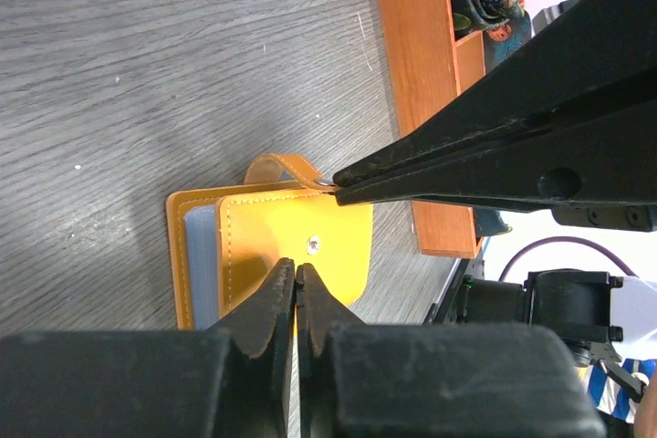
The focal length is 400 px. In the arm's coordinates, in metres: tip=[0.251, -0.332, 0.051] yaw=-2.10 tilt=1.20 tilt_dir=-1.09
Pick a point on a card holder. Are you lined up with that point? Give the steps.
Card holder: at (272, 219)
Where the gripper would land if lowered straight down: (225, 264)
Error right in the image ≈ -0.006 m, ignoring height (the point only appears right of the landing spot because of the viewpoint)
Error up in the image ≈ 0.018 m
Image right, in the arm's axes = (cos(yaw), sin(yaw)) = (cos(-2.10), sin(-2.10)) = (-0.505, -0.863)
Image up, in the arm's axes = (-sin(yaw), cos(yaw)) = (0.863, -0.505)
Move = error right · image right + error up · image up = -0.006 · (-0.505, -0.863) + 0.018 · (0.863, -0.505) = (0.019, -0.004) m
New position = tip + move = (0.251, -0.332) + (0.019, -0.004) = (0.270, -0.336) m
Length of the move = √(0.019² + (-0.004)²) = 0.019 m
Lined up (within 0.02 m)? 0.019 < 0.02, so yes
